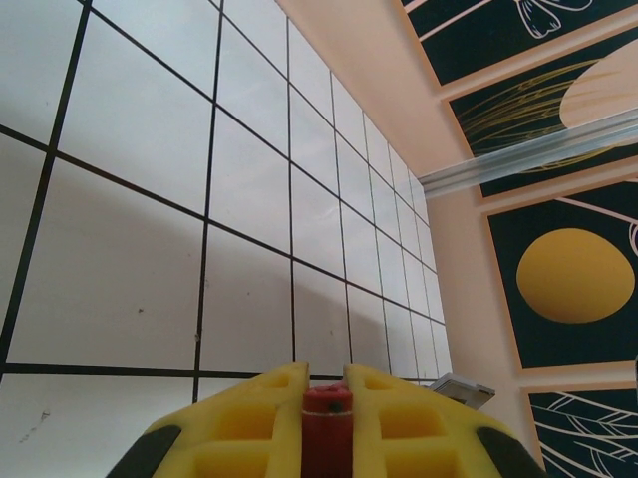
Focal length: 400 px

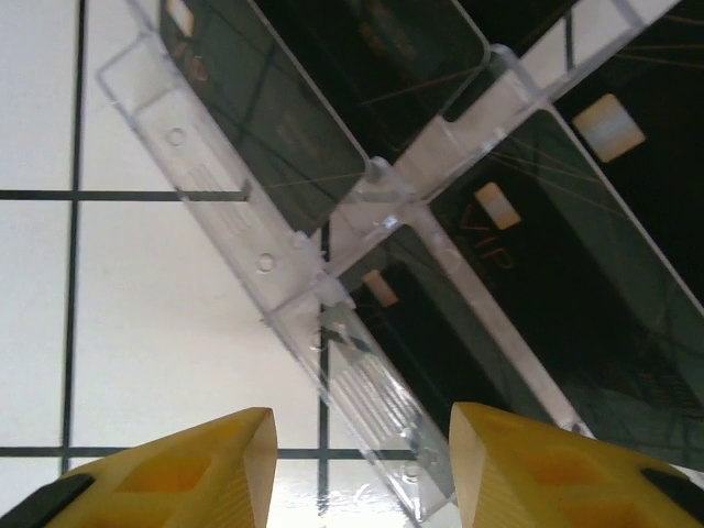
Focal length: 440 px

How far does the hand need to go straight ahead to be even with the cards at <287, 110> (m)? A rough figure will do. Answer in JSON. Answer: {"value_m": 0.05}
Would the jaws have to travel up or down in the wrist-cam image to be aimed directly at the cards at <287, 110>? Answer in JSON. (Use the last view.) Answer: {"value": "up"}
